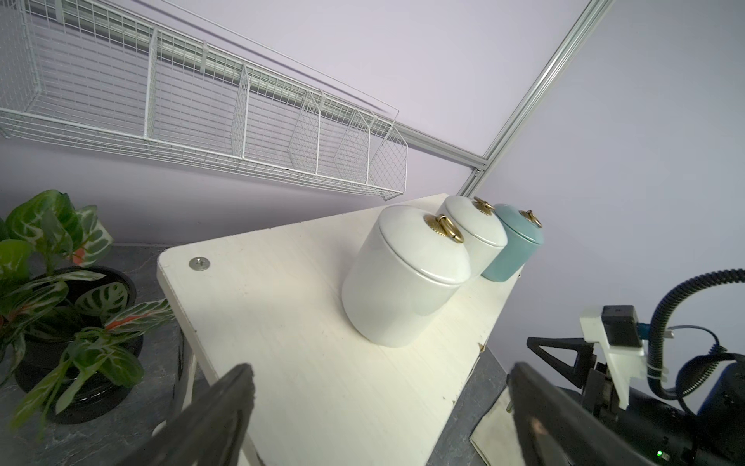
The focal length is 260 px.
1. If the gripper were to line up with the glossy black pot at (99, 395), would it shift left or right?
Left
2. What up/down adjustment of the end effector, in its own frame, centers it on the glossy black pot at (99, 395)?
Down 22.6 cm
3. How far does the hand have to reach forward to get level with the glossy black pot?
13.8 cm
